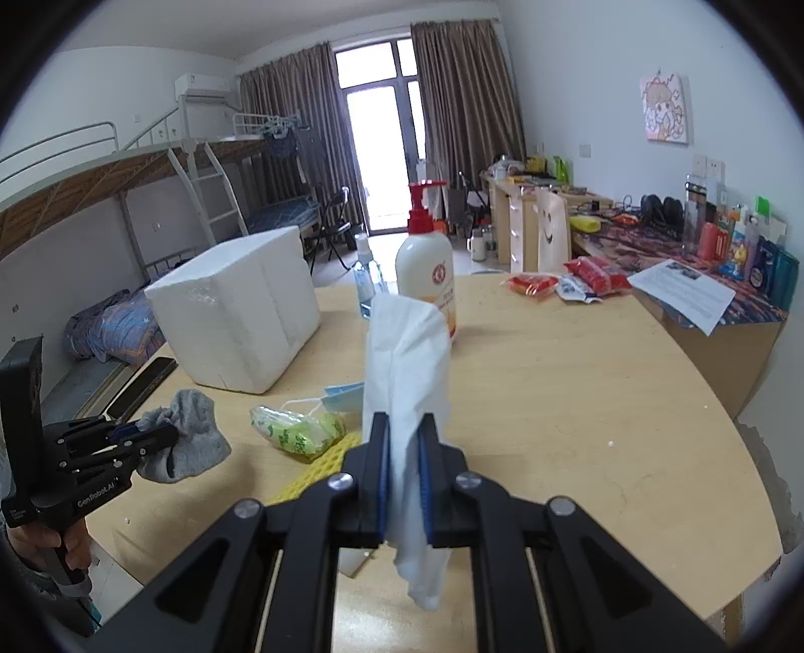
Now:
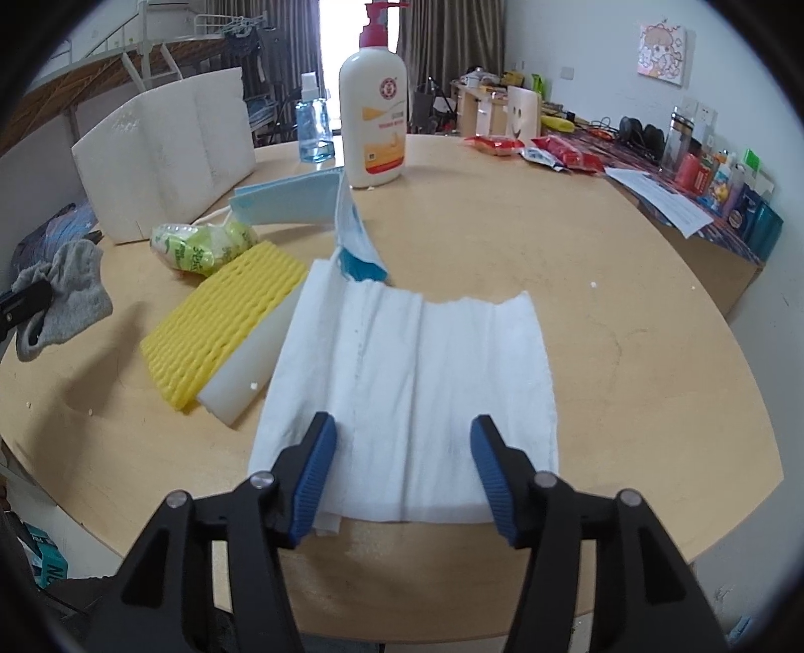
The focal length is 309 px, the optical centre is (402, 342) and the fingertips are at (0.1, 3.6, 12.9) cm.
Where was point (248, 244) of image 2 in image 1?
[341, 433]
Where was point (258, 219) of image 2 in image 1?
[344, 409]
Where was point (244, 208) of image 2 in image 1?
[334, 403]
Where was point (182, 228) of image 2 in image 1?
[282, 414]
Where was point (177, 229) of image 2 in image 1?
[276, 414]
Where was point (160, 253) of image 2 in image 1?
[263, 433]
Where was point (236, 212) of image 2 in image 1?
[326, 405]
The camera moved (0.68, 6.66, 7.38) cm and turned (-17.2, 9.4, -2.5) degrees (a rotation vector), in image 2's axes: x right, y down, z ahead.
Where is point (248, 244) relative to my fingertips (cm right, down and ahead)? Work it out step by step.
Same point in image 1: (341, 433)
Lens distortion: too large to triangulate
Estimated depth: about 18.7 cm
Right of the camera: about -10.7 cm
Down from the camera: about -6.8 cm
From the fingertips = (right, down, depth) - fingertips = (-10.7, -6.8, 18.7) - (0.1, 3.6, 12.9) = (-10.8, -10.4, 5.8) cm
Would closing now pinch that exact spot? no
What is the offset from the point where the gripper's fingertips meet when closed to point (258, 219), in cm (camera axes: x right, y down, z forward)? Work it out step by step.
Same point in image 1: (344, 409)
Lens distortion: too large to triangulate
Estimated depth: about 19.7 cm
Right of the camera: about -10.7 cm
Down from the camera: about -9.1 cm
From the fingertips = (right, down, depth) - fingertips = (-10.7, -9.1, 19.7) - (0.1, 3.6, 12.9) = (-10.8, -12.7, 6.8) cm
Would closing now pinch that exact spot? no
